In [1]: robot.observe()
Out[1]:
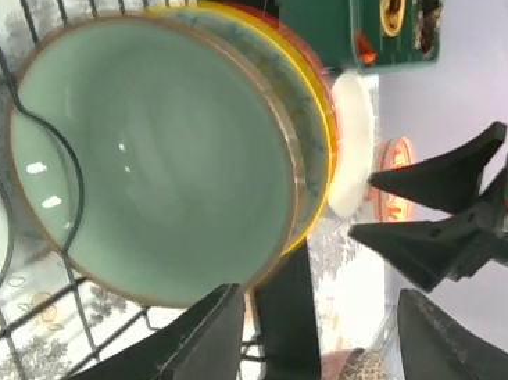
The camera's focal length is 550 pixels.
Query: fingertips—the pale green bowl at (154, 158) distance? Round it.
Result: about 11 cm
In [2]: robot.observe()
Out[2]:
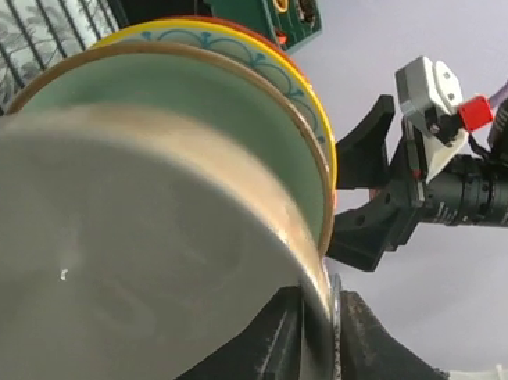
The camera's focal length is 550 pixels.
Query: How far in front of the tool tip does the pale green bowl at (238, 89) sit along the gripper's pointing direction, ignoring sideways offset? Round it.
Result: about 7 cm
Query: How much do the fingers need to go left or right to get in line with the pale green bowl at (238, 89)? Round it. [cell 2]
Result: 3 cm to the left
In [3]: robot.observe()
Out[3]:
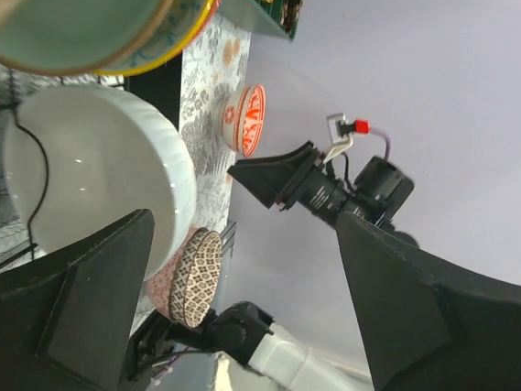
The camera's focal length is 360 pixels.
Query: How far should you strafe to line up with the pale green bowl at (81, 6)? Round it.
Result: 7 cm to the left
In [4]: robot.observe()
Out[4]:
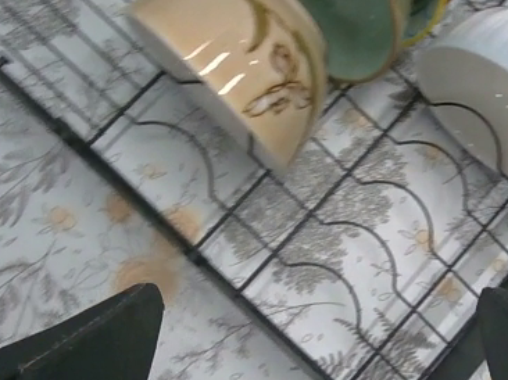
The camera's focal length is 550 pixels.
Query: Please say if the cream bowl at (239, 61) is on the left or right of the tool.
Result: left
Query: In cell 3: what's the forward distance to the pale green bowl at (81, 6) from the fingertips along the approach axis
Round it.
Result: about 7 cm
